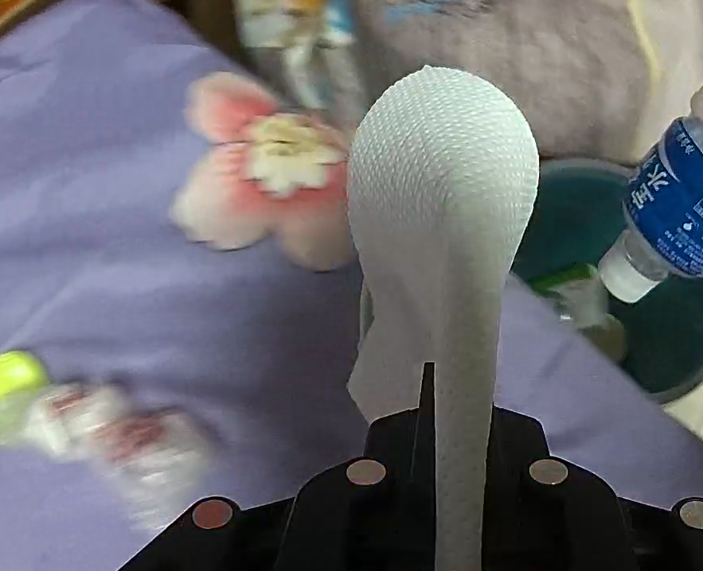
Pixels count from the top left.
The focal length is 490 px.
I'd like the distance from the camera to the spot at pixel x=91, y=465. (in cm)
Maybe 20.7 cm.
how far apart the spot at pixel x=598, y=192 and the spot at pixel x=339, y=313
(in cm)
roughly 30.2 cm
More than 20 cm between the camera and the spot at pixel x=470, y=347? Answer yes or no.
no
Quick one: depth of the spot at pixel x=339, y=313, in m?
0.271 m.
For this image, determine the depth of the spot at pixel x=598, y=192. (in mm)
It's 419 mm away.
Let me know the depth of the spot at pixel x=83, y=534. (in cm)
The camera is 21.3 cm from the spot at pixel x=83, y=534.
